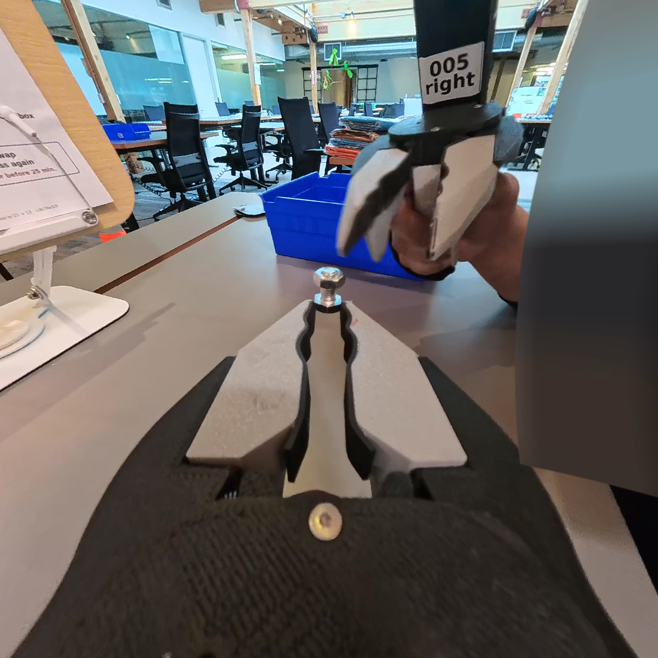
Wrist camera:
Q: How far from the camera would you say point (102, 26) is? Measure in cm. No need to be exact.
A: 489
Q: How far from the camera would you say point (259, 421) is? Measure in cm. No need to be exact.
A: 7
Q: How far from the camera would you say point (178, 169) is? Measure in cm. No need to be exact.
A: 257
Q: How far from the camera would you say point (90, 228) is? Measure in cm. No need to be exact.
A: 29
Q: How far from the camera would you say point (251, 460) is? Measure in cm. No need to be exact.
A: 6
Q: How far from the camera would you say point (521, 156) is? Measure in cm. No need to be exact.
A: 480
